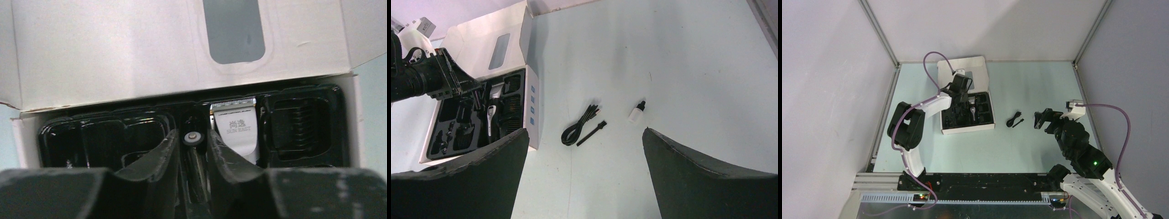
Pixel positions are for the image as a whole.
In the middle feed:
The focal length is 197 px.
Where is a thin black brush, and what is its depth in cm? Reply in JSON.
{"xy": [591, 132], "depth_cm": 42.7}
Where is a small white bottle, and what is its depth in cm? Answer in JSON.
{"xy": [636, 113], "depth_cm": 40.7}
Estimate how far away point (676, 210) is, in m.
0.096
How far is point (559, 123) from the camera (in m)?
0.460
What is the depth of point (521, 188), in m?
0.417
